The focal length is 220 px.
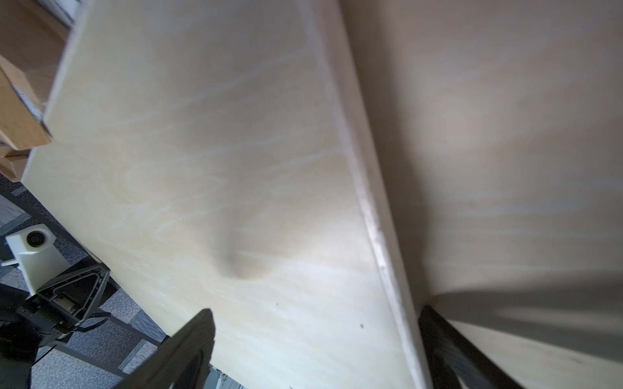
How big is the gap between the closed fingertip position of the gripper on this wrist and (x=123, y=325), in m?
0.840

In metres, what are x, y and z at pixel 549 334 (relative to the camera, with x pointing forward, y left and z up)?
(0.070, -0.076, -0.042)

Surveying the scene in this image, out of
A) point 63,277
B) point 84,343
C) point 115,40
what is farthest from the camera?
point 84,343

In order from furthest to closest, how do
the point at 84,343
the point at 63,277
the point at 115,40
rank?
the point at 84,343 → the point at 63,277 → the point at 115,40

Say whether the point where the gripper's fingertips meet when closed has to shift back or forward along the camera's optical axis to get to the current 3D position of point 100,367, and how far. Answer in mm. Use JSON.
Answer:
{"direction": "forward", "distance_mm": 504}

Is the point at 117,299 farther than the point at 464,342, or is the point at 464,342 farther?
the point at 117,299

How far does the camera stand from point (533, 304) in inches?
2.72

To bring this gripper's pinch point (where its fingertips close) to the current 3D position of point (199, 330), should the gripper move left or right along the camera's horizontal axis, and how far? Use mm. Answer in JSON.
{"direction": "left", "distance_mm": 45}

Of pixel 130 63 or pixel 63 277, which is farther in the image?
pixel 63 277

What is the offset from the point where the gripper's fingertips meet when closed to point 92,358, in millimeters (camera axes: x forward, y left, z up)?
(496, 604, -360)

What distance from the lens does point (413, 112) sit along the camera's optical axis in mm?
51

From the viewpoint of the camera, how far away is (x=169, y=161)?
0.085m

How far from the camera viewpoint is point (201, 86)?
0.198ft

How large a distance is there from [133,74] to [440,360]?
0.144 meters

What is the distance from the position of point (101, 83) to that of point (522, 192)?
0.133m

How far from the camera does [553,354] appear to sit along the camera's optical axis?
7.5cm

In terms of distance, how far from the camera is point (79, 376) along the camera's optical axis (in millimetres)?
571

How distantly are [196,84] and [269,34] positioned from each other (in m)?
0.027

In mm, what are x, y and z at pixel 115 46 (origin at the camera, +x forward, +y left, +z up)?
(67, 61, 43)

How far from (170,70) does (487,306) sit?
12.8 cm

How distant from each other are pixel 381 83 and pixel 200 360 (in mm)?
111

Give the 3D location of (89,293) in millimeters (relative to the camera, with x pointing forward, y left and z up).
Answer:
(305, 316, -128)

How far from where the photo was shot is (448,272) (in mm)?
81

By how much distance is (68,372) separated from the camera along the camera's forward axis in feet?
1.822

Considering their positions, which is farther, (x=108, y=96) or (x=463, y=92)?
(x=108, y=96)

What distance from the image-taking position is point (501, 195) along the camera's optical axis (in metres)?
0.054

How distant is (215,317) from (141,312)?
710 millimetres
